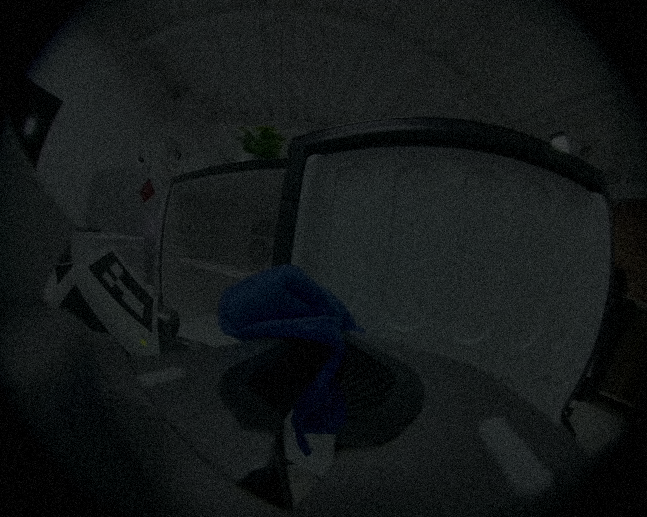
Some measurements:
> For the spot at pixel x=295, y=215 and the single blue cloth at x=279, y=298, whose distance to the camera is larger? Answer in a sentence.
The spot at pixel x=295, y=215 is further.
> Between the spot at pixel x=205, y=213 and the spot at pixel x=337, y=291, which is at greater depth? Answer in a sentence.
The more distant is the spot at pixel x=205, y=213.
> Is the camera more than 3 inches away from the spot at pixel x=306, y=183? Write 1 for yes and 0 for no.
1
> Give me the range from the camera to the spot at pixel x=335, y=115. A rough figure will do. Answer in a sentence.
I'd estimate 65 inches.
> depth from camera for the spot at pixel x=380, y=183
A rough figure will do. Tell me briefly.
Around 5 inches.
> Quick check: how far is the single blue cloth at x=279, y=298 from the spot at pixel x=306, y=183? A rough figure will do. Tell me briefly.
Roughly 4 inches in a straight line.
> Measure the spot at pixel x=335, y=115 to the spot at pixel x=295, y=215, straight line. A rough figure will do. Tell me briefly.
Approximately 94 inches.
